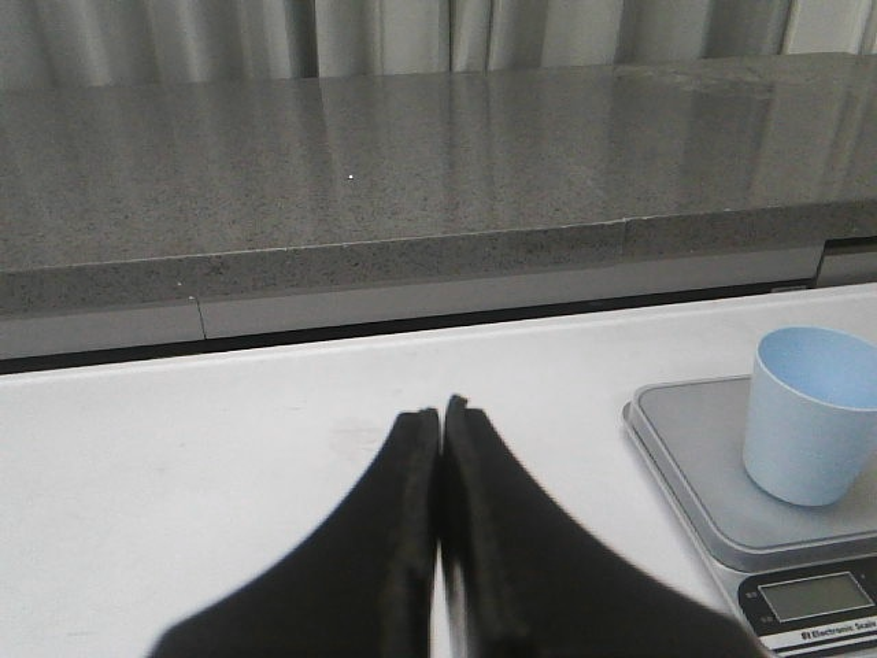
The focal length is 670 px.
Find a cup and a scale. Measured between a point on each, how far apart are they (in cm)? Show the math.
Cup: pixel (811, 418), depth: about 35.8 cm
Scale: pixel (792, 568), depth: about 37.4 cm
Offset across the image: about 8.6 cm
Depth offset = 37.4 - 35.8 = 1.6 cm
Distance = sqrt(offset across the image^2 + depth offset^2) = sqrt(8.6^2 + 1.6^2) = 8.7 cm
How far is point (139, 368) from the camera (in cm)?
57.4
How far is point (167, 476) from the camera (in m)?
0.466
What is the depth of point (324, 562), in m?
0.071
